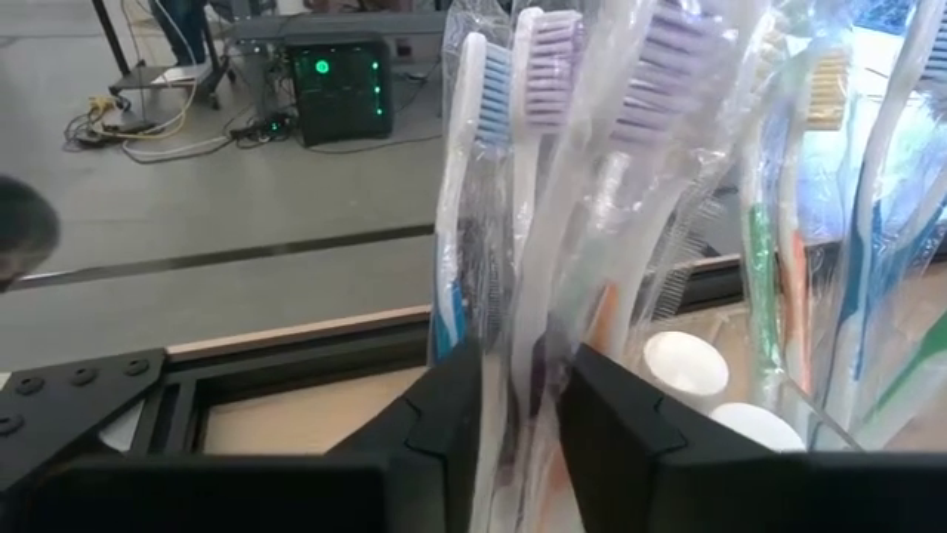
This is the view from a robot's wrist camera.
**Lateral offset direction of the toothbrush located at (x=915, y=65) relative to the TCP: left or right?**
right

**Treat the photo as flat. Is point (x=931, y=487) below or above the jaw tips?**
below

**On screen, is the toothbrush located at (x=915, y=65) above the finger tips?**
yes

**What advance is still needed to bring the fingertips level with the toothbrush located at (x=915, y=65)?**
3 in

